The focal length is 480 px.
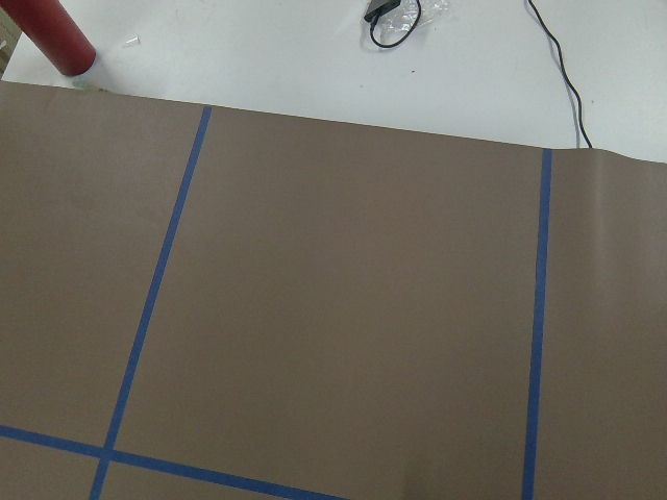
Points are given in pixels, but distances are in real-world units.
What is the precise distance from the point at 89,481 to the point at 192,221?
0.922 ft

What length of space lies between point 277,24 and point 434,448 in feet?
2.10

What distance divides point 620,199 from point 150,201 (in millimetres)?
521

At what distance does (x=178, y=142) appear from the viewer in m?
0.58

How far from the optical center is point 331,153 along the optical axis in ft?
1.84

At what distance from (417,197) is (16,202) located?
0.47m

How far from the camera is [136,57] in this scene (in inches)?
29.36

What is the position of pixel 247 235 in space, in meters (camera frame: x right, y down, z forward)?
(-0.096, -0.019, 0.537)

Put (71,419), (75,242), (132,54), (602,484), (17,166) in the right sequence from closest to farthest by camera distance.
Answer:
1. (602,484)
2. (71,419)
3. (75,242)
4. (17,166)
5. (132,54)

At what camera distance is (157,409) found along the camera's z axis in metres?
0.49

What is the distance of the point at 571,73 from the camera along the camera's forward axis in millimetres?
695

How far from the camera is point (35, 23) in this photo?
26.01 inches

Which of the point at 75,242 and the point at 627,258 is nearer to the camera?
the point at 627,258

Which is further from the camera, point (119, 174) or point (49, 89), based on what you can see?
point (49, 89)

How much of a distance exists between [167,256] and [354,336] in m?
0.22

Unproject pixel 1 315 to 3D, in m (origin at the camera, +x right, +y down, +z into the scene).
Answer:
(-0.363, 0.068, 0.527)

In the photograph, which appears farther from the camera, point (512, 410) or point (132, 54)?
point (132, 54)

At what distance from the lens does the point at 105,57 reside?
0.75 m

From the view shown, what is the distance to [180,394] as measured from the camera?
0.49m

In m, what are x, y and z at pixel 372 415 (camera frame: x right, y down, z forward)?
(0.038, 0.159, 0.473)

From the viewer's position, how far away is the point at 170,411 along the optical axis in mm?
485

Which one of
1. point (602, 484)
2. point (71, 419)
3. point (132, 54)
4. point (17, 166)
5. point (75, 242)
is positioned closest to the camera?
point (602, 484)

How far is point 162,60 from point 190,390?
513 millimetres
